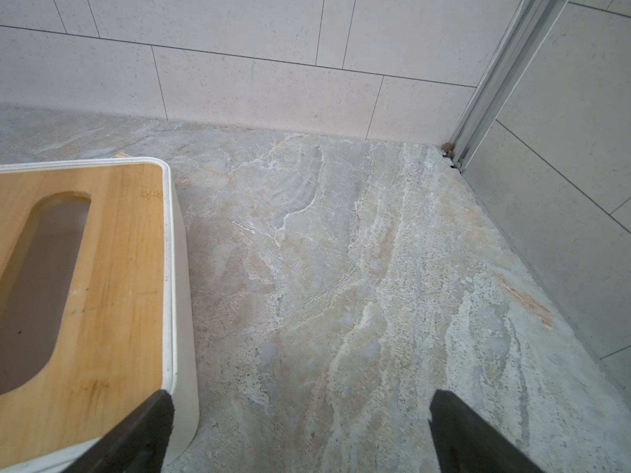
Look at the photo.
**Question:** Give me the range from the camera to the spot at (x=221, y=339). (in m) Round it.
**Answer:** 0.18 metres

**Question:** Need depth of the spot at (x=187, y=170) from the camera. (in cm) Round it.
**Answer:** 30 centimetres

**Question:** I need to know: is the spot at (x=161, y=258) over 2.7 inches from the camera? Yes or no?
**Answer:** Yes

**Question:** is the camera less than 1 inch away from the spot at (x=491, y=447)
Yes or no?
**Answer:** No

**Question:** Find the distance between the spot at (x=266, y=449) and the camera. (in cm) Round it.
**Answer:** 14 centimetres

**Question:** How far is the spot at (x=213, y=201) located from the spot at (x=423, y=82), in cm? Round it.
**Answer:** 35 centimetres

